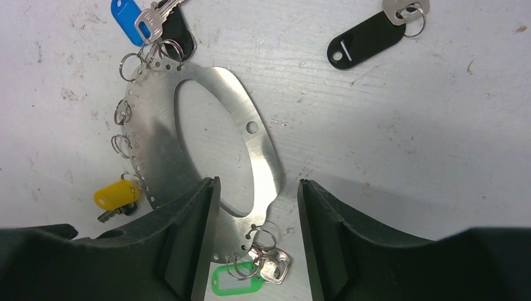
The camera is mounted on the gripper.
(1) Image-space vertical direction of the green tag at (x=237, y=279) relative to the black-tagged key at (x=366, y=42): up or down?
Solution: Down.
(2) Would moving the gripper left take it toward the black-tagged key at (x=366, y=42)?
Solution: Nope.
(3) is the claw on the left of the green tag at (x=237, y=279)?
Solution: Nope.
